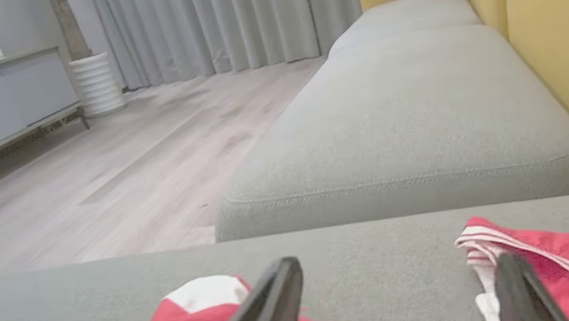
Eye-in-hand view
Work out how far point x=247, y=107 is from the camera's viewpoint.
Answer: Approx. 2.803m.
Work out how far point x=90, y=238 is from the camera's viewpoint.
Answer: Approx. 1.633m.
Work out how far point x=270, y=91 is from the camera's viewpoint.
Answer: Approx. 3.071m.
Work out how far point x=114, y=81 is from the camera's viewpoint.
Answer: Approx. 3.636m.
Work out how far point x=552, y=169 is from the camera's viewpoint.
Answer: Approx. 0.573m.
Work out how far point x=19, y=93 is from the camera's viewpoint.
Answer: Approx. 2.827m.
